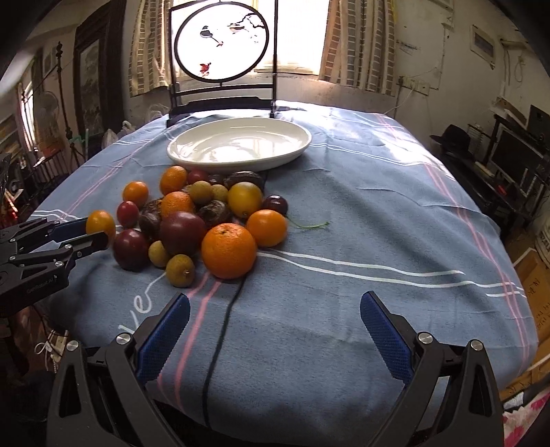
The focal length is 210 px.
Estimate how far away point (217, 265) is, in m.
0.154
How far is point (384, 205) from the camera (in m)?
0.242
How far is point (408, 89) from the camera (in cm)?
88.8
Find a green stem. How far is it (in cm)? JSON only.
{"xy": [325, 224], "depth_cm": 22.1}
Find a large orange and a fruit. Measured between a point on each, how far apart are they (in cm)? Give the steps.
Large orange: pixel (228, 250), depth ≈ 15.4 cm
Fruit: pixel (266, 225), depth ≈ 18.2 cm
Offset in the image plane ≈ 3.3 cm
Depth offset = 18.2 − 15.4 = 2.8 cm
Total distance = √(offset in the image plane² + depth offset²) = √(3.3² + 2.8²) = 4.3 cm
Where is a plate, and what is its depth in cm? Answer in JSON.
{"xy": [224, 146], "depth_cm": 37.5}
